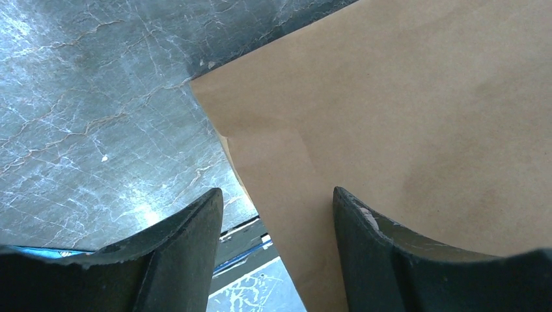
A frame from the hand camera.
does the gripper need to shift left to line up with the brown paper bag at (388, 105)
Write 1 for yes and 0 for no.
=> 0
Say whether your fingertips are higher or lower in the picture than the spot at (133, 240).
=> higher
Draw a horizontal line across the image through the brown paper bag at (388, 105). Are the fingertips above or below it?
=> below
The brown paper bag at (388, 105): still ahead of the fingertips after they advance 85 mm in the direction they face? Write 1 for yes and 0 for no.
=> 0
